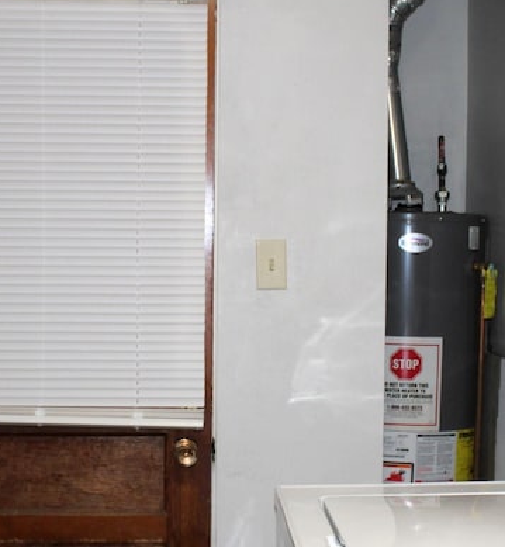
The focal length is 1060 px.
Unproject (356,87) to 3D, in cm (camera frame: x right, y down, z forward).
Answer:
(27, -49, 280)

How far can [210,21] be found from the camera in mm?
2802

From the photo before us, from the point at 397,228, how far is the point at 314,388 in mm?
745

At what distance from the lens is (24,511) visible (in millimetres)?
2832

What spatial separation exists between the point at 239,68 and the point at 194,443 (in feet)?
3.28

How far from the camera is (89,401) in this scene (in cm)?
281

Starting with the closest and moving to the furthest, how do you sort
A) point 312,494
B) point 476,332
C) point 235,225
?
point 312,494, point 235,225, point 476,332

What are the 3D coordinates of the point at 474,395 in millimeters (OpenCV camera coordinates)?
(712, 392, 3357)

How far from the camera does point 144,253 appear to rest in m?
2.80

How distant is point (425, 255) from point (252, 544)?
1.09m

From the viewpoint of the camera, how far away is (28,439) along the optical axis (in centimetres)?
284

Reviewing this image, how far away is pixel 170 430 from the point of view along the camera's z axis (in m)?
2.82

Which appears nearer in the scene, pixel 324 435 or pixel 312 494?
pixel 312 494

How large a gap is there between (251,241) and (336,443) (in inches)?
23.1

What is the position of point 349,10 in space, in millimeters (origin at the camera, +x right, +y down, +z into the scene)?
(255, -689, 2795)

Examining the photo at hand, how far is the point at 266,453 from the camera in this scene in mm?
2804

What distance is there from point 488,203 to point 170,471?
5.05 ft

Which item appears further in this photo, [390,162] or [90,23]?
[390,162]

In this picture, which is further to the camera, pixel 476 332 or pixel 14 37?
pixel 476 332

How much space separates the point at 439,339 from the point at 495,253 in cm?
48

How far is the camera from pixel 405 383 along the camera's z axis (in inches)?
130

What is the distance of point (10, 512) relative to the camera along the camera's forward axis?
9.28 ft

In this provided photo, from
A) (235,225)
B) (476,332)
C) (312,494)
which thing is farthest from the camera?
(476,332)
